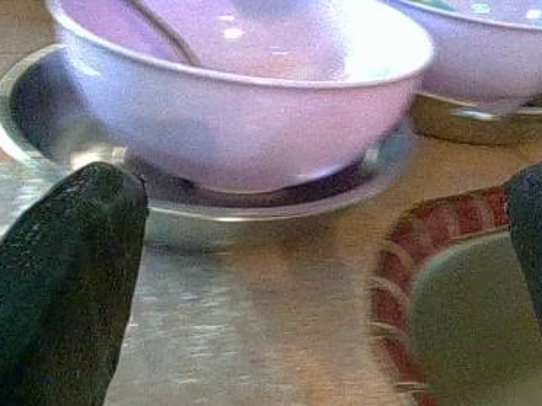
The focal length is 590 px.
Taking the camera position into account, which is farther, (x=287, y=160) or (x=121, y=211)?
(x=287, y=160)

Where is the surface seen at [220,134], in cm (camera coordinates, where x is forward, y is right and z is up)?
(17.7, -1.5, 2.1)

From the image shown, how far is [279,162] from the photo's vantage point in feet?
0.618

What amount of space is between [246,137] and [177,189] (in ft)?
0.162

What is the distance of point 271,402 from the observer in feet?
0.533

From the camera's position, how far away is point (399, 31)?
9.35 inches

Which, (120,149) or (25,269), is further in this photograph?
(120,149)

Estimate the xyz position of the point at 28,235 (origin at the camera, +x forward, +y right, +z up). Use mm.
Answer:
(70, -29, -4)

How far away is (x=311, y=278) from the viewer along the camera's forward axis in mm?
202

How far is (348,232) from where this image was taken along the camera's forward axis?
0.736ft

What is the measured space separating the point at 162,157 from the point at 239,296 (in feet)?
0.170

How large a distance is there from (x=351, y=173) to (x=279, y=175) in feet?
0.107

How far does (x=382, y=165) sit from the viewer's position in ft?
0.686

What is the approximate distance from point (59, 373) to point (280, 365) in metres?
0.112

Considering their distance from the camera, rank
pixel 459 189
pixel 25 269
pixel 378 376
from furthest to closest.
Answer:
pixel 459 189
pixel 378 376
pixel 25 269

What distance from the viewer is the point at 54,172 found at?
7.31 inches

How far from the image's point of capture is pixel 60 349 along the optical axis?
0.221 ft

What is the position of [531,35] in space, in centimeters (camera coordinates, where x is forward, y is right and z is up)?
(25.5, 11.7, 7.5)

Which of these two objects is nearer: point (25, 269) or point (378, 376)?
point (25, 269)

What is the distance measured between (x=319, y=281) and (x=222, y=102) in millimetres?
72

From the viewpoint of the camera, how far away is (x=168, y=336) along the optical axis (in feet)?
0.579

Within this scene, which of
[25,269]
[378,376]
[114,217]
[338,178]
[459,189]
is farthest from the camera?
[459,189]

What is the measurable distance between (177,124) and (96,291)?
0.345 feet
